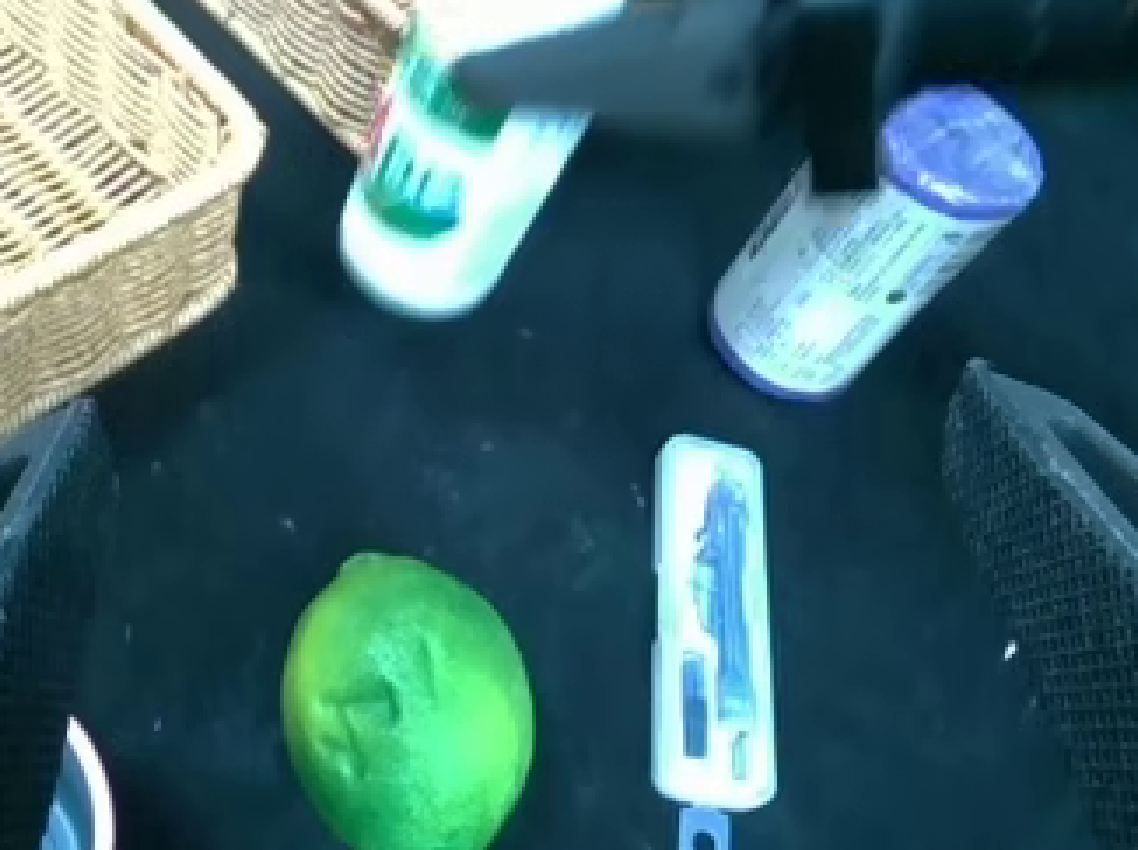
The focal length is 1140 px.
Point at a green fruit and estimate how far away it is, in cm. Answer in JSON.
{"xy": [407, 711], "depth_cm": 27.3}
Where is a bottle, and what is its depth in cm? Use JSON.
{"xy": [442, 215], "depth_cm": 30.4}
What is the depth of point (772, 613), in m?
0.384
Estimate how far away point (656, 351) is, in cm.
43.1
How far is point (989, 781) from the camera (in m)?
0.372
